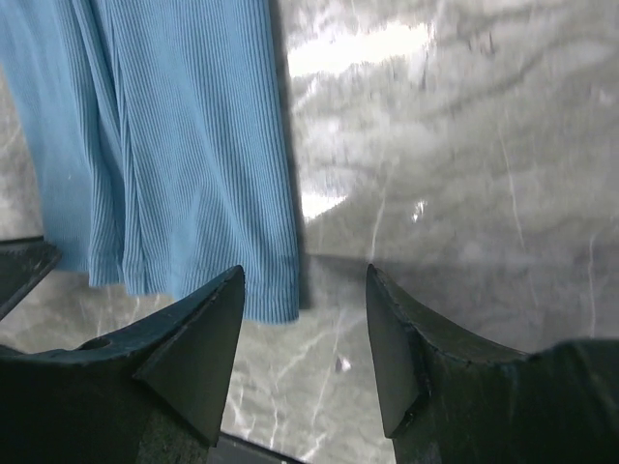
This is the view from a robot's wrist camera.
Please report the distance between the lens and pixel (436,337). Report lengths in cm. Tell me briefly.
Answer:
The camera sees pixel (436,337) at a depth of 8.0cm.
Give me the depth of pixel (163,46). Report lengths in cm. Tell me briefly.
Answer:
From the viewpoint of this photo, pixel (163,46) is 16.4cm away.
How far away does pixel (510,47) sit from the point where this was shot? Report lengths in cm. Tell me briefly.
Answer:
The camera is separated from pixel (510,47) by 10.6cm.
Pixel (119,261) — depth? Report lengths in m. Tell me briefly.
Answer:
In camera coordinates, pixel (119,261) has a depth of 0.210m.
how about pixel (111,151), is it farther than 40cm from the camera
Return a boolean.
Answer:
false
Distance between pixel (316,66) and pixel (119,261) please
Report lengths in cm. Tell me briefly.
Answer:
Going straight from pixel (316,66) to pixel (119,261) covers 15.3cm.
